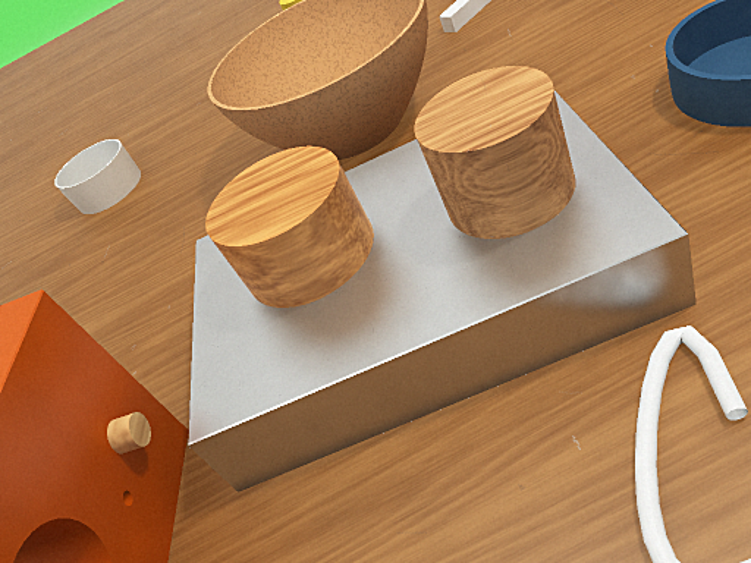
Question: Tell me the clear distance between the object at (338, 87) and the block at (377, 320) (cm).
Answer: 3.8 centimetres

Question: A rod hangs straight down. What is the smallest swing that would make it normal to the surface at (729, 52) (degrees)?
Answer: 0°

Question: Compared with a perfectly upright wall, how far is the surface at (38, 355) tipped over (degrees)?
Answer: 0°

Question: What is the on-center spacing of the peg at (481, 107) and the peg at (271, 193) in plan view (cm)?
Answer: 8.1 centimetres

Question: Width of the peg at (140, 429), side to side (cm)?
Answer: 1.2 centimetres

